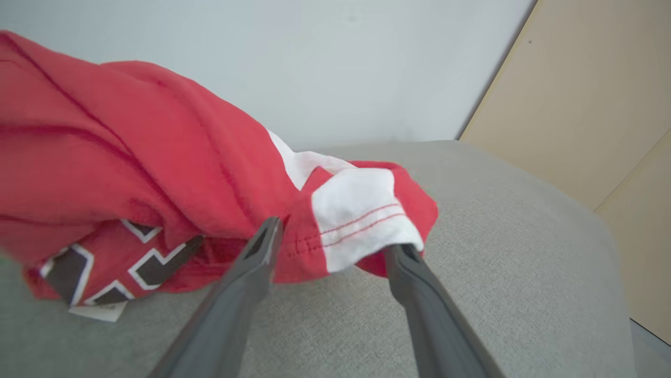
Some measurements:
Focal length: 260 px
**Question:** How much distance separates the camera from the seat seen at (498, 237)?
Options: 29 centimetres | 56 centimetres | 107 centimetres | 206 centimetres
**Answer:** 29 centimetres

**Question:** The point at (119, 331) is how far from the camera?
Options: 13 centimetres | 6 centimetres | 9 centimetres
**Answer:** 13 centimetres

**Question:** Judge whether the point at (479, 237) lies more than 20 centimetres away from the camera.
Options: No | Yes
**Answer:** Yes

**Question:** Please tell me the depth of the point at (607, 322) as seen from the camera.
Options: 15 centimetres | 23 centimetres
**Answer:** 23 centimetres

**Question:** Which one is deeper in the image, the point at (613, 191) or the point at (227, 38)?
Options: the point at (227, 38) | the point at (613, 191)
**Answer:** the point at (613, 191)

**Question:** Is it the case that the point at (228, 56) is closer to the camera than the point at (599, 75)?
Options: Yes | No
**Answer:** Yes

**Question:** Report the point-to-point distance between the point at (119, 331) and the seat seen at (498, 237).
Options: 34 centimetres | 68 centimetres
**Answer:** 34 centimetres

